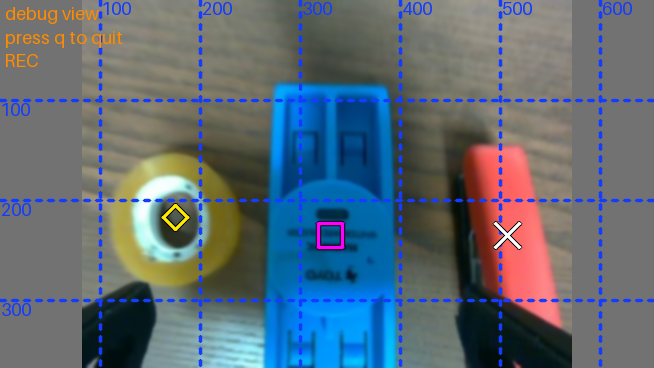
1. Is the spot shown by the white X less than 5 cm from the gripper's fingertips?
No
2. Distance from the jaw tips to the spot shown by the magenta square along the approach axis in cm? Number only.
3.8
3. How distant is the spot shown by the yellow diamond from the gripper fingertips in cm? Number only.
9.0
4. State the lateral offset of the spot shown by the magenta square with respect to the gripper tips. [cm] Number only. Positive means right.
+1.1
